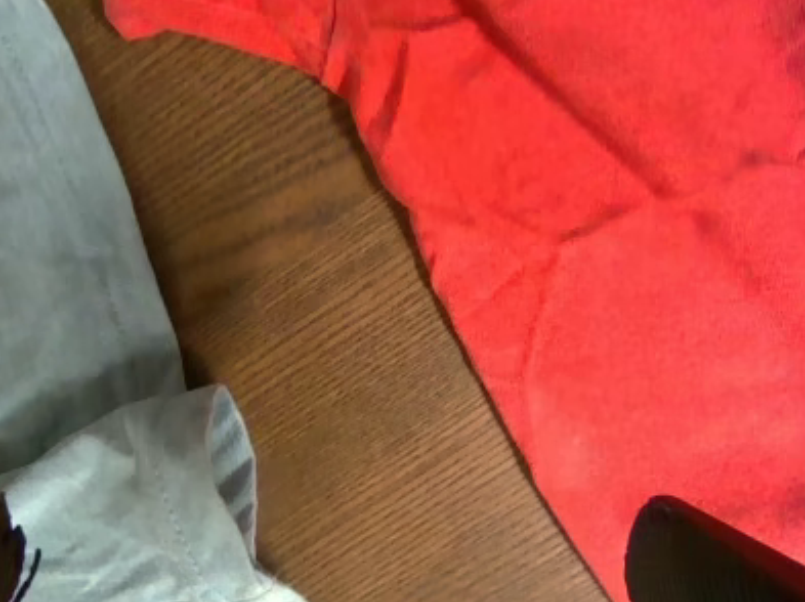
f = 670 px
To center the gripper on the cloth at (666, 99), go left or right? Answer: right
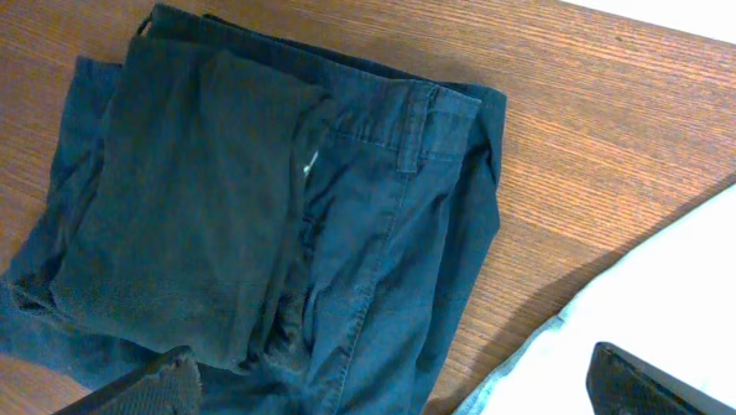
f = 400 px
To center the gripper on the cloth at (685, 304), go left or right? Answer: right
